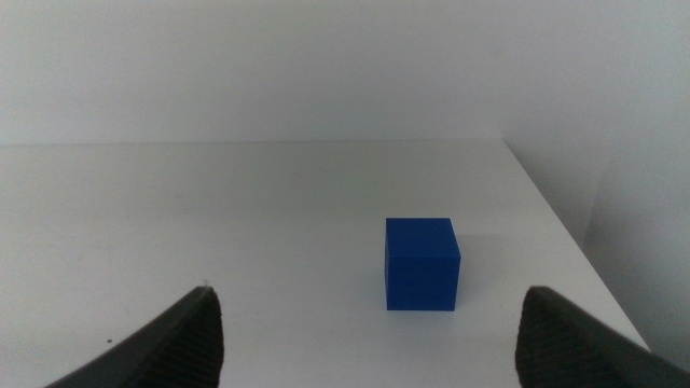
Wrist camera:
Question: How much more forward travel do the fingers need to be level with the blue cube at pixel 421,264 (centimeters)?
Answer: 19.6 centimeters

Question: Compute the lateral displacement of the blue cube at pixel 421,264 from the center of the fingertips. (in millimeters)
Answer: Right 44 millimeters

